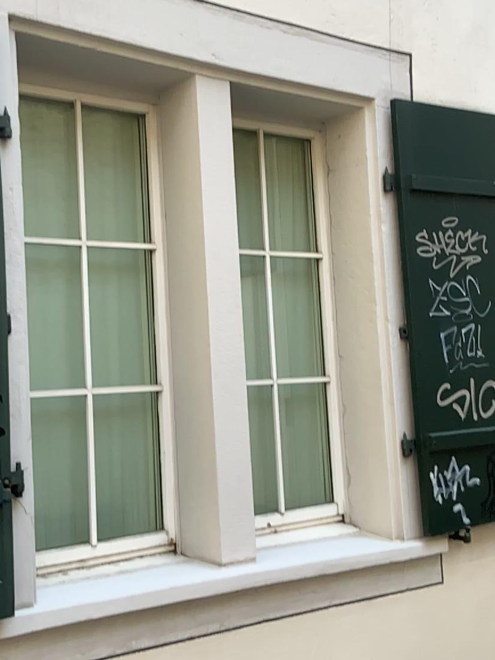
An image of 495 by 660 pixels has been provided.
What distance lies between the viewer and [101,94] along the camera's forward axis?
127 inches

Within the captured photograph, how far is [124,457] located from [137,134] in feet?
3.78

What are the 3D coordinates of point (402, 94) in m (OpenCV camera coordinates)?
(0.62, -0.95, 3.85)

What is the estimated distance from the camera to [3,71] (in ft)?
8.85

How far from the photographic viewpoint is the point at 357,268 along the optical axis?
3.81 metres

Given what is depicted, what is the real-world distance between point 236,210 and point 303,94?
50 centimetres

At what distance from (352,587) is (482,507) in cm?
79

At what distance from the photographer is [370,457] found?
3797mm

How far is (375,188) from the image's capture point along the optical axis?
3.73m

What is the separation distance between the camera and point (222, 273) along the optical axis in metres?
3.24

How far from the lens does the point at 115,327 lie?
3315 millimetres

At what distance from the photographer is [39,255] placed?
10.0 feet

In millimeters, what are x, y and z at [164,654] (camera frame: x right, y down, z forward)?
(-255, 987, 2957)

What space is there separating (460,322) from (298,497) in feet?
3.11

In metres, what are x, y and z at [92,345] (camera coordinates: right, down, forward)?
(-0.52, 0.05, 3.21)

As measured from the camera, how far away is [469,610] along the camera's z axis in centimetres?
393
